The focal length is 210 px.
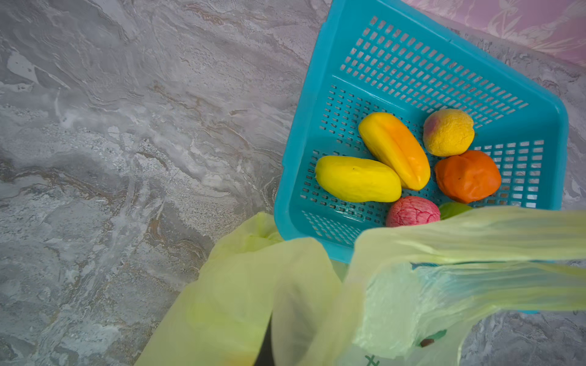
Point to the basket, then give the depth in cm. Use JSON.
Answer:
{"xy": [412, 34], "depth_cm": 23.9}

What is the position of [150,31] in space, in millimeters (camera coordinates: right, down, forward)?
(-179, -175, 261)

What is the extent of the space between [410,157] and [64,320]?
0.450m

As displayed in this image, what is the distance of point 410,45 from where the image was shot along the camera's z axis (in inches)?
9.81

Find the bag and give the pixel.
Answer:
[247, 285]

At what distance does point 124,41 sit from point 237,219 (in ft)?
0.815

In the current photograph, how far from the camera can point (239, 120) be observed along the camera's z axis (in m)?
0.280

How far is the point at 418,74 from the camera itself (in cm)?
28.0

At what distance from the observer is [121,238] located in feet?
0.791

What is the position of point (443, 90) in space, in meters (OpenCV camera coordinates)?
(0.218, -0.118, 0.293)

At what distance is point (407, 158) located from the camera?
28.0cm

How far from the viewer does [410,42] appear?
0.809ft

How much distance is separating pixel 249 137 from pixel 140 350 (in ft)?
0.891

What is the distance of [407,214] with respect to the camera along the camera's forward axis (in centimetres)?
27.2

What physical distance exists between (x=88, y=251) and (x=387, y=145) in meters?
0.384

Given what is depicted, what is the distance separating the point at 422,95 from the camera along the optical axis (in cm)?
30.8

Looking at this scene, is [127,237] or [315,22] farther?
[315,22]

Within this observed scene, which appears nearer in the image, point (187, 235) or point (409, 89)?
point (187, 235)
